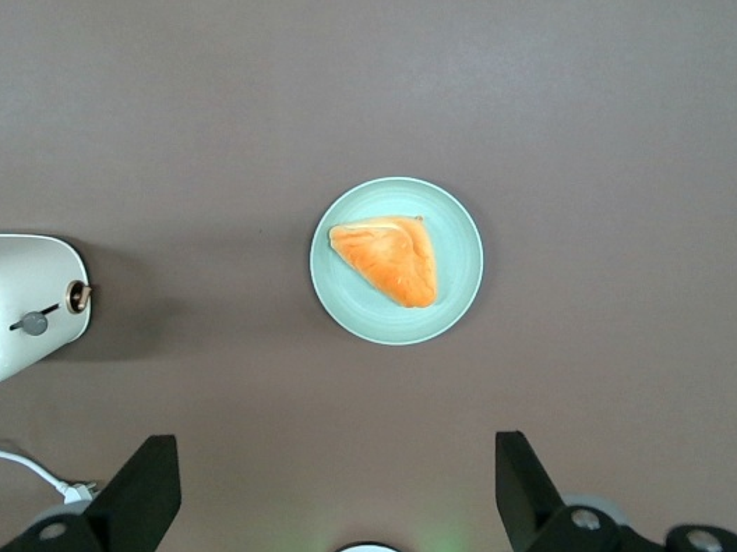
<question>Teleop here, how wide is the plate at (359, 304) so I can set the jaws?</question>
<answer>about 19.8 cm</answer>
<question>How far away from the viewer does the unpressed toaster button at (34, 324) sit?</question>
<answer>about 52.4 cm</answer>
